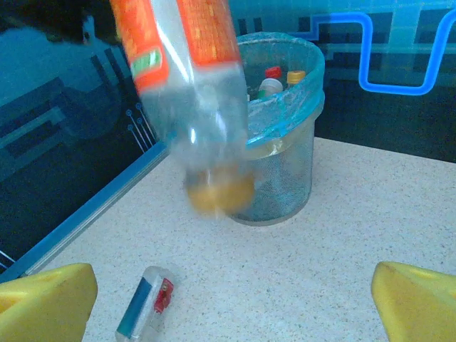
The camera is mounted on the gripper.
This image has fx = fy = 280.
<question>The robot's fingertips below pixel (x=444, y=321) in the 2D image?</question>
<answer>No</answer>
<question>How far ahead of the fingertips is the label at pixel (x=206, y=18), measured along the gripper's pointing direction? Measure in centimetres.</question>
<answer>About 7 centimetres</answer>
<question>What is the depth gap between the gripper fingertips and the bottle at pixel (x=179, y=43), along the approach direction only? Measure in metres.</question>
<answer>About 0.07 metres</answer>
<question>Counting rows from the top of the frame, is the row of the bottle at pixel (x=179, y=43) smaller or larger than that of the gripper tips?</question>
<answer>Smaller</answer>
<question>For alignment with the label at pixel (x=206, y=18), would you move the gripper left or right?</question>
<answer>Left</answer>
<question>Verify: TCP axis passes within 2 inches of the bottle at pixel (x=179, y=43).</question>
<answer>No</answer>
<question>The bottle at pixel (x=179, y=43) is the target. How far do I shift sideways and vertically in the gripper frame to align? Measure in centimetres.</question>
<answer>Left: 2 centimetres / up: 7 centimetres</answer>
